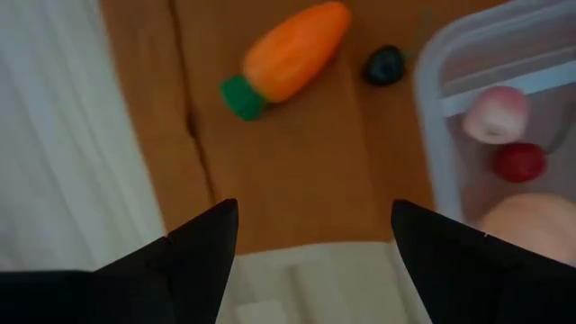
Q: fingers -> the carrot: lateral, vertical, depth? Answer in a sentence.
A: Travel 0.011 m to the left, 0.058 m up and 0.085 m forward.
